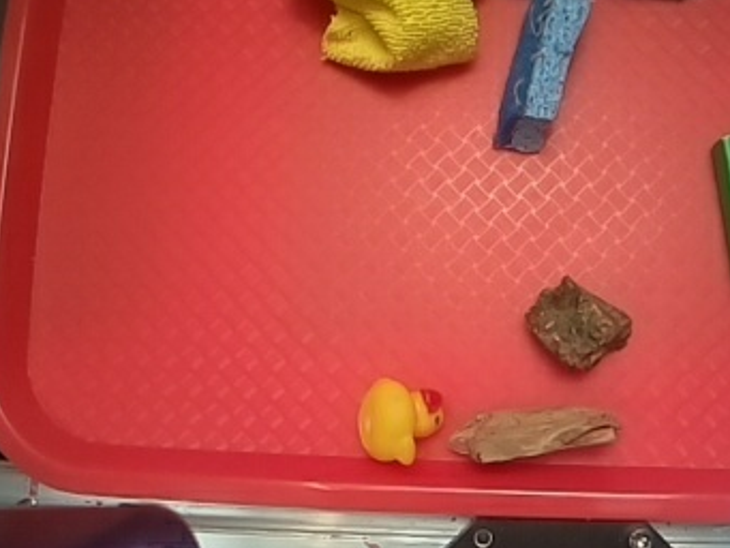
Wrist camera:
I need the actual distance from pixel (591, 510) to the blue sponge seen at (542, 56), not the on-screen one. Answer: Around 0.174 m.
i need the depth for pixel (591, 510) Answer: Maybe 0.251 m.
Estimate the distance between the camera and the red tray seen at (234, 307). Answer: Its depth is about 0.296 m.
camera to the blue sponge seen at (542, 56) distance pls Answer: Maybe 0.268 m.
please estimate depth for pixel (493, 292) Answer: 0.282 m, roughly.
